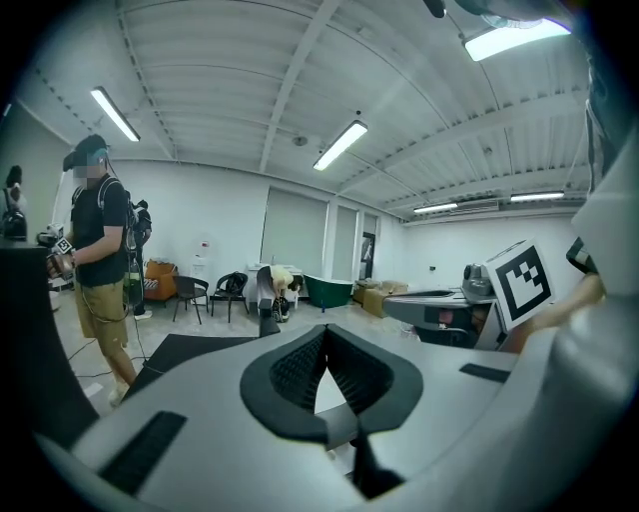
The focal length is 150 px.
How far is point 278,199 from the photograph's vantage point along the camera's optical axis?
10.741 ft

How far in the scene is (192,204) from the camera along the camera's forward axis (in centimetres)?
232.4

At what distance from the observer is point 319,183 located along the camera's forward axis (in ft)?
11.05

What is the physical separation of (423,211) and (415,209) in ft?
0.76

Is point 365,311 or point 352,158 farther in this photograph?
point 365,311

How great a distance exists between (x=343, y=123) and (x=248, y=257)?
9.431 ft

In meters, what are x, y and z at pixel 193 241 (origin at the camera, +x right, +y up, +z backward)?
(-2.452, 0.209, -2.363)

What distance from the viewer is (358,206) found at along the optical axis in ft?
14.12

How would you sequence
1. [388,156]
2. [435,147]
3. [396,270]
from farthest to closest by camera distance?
[396,270]
[388,156]
[435,147]

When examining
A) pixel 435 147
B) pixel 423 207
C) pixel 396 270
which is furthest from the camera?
pixel 396 270

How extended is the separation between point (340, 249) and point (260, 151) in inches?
116.39

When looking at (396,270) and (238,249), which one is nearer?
(238,249)

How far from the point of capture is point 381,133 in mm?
1735

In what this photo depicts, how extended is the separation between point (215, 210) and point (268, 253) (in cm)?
140.6

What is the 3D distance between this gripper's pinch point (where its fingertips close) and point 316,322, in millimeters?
2516

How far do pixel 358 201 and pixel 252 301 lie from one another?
3.57 m

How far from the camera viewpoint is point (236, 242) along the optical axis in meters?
2.79

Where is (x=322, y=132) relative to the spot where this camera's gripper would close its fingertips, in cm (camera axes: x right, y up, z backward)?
(0.9, 182.1, -176.9)

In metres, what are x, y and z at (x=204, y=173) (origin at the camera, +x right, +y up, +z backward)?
(-2.378, 1.598, -2.387)

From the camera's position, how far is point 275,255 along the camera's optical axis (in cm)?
326.2

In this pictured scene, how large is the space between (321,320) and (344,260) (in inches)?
78.91

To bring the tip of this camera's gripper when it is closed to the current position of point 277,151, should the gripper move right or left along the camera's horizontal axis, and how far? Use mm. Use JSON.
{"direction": "left", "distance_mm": 821}

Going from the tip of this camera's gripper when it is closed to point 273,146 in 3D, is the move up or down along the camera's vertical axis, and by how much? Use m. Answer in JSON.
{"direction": "up", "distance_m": 1.889}

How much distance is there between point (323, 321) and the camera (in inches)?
95.91

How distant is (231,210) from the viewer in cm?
272.2

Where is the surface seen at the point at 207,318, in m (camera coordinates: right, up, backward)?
(-1.737, -1.002, -1.857)

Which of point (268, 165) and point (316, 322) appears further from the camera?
point (268, 165)
